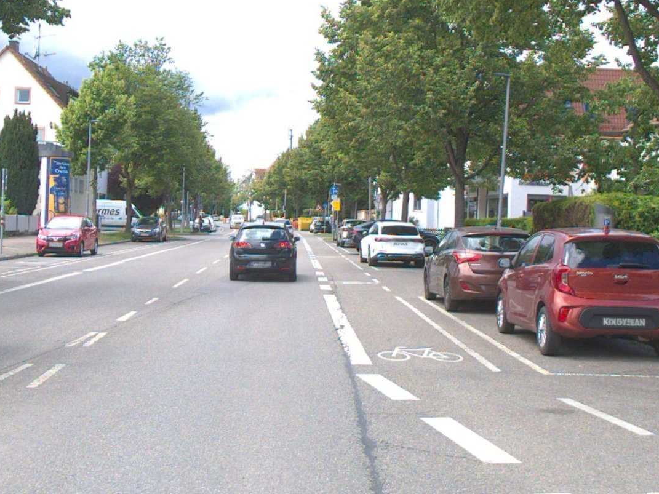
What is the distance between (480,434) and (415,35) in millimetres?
27082

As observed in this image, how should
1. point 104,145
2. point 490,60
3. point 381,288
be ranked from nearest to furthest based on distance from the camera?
point 381,288 < point 490,60 < point 104,145

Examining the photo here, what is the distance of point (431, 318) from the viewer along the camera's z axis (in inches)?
655

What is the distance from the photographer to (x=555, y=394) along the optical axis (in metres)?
9.52

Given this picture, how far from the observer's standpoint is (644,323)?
1140cm

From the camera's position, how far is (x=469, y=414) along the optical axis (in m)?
8.23

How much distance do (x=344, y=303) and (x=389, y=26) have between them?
53.6 feet

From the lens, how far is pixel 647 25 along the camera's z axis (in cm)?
1877

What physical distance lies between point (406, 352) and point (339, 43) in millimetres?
24410

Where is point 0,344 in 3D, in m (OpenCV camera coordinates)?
(-4.07, 1.16, 12.08)

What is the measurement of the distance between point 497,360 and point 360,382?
244 centimetres

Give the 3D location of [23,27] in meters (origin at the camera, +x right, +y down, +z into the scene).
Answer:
(-6.91, -4.72, 21.86)

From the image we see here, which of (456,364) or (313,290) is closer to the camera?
(456,364)

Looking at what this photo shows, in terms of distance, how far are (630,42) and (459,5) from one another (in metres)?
4.72

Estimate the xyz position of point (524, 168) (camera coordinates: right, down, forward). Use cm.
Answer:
(651, -250, 3394)

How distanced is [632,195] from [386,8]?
970 centimetres

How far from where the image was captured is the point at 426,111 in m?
31.5

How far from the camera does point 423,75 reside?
117ft

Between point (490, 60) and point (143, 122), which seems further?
point (143, 122)

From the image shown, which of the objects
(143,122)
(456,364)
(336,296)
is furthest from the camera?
(143,122)

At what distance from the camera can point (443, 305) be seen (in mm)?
19237

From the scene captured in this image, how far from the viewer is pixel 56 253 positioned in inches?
1442
